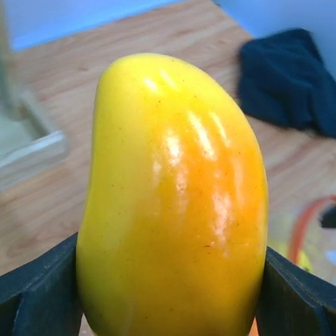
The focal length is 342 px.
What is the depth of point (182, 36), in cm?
72.4
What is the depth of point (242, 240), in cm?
10.2
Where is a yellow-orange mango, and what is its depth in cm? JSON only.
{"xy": [171, 224], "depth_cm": 9.5}
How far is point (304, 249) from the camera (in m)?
0.538
